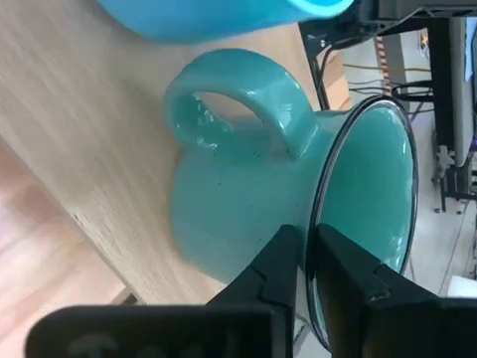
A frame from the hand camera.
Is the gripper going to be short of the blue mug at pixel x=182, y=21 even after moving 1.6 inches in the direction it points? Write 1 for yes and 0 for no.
0
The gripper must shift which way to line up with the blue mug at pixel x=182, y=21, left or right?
Left.
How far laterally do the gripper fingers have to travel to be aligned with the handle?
Left: 0.9 inches.
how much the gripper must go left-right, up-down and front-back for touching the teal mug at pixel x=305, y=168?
Right: 0.1 inches, up: 0.8 inches, forward: 0.5 inches.
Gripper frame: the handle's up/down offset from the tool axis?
Up: 2.0 inches.
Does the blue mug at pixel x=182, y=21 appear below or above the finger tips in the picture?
Above.
